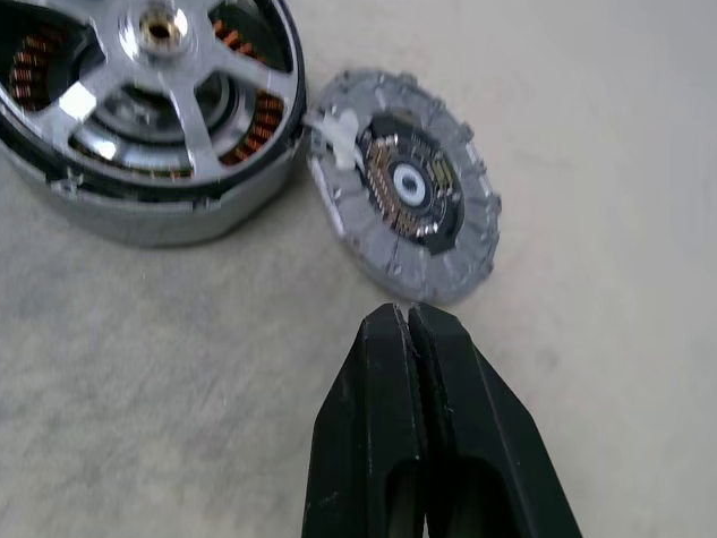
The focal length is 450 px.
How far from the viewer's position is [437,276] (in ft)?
0.499

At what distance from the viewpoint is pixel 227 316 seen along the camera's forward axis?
133mm

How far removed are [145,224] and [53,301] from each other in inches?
1.28

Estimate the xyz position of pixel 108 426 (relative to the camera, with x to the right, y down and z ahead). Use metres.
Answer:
(-0.065, 0.041, 0.114)

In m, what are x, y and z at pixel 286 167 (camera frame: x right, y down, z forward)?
(-0.021, -0.030, 0.133)

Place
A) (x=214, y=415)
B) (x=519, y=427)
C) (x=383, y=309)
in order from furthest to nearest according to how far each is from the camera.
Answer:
1. (x=214, y=415)
2. (x=383, y=309)
3. (x=519, y=427)

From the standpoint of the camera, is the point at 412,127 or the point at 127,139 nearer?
the point at 127,139

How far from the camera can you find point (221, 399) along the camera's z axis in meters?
0.126

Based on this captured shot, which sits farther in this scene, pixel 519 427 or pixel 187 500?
pixel 187 500

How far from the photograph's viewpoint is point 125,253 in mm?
127

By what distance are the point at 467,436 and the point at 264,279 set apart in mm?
95

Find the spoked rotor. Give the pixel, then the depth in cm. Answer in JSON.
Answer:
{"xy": [164, 67], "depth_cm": 11.2}

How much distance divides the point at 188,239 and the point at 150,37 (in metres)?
0.053

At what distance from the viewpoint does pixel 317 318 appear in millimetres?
144

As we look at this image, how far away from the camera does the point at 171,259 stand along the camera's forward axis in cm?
13.2

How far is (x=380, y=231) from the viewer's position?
14.5cm

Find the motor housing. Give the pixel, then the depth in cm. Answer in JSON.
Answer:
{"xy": [143, 219], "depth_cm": 11.4}

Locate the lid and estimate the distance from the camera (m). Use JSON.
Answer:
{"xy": [408, 190], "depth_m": 0.157}

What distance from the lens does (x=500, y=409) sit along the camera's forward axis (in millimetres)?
65

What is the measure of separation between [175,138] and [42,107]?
0.105ft
